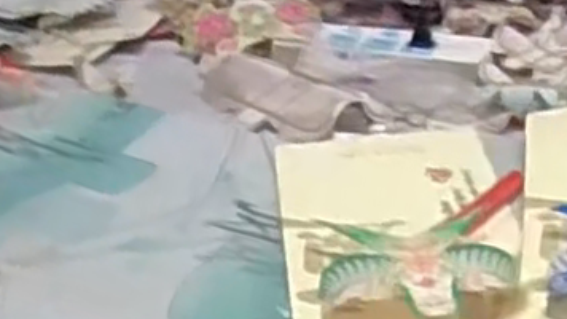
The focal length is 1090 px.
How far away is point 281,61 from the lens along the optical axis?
1.087 metres

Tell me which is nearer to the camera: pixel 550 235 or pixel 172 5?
pixel 550 235

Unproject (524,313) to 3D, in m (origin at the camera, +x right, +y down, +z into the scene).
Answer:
(0.154, 0.098, 0.690)

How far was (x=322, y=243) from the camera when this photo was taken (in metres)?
0.792

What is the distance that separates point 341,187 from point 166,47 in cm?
40.2

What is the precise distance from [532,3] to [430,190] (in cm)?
36.2

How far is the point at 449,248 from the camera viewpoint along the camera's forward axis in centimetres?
73.9

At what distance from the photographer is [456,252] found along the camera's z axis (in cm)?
73.7

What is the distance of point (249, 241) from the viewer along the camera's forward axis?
81.1 cm

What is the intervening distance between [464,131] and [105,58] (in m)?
0.423

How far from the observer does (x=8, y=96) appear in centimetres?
107.6

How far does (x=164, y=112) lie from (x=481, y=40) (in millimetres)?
319

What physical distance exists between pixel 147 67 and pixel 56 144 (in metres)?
0.171

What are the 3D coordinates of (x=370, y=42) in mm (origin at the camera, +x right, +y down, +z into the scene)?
(88, -119, 1094)

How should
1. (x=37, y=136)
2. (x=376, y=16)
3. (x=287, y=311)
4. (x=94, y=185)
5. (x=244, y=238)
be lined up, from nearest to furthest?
(x=287, y=311) < (x=244, y=238) < (x=94, y=185) < (x=37, y=136) < (x=376, y=16)

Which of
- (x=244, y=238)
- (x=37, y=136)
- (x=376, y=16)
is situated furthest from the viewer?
(x=376, y=16)

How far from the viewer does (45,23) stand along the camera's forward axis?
1262 mm

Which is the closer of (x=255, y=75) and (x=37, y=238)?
(x=37, y=238)

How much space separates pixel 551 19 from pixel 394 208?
1.219ft

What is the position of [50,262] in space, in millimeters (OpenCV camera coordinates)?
(-172, 76, 814)

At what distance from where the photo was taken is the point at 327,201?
85.1cm

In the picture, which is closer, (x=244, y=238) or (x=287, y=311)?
(x=287, y=311)

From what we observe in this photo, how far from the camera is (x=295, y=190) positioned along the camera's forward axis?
0.871m
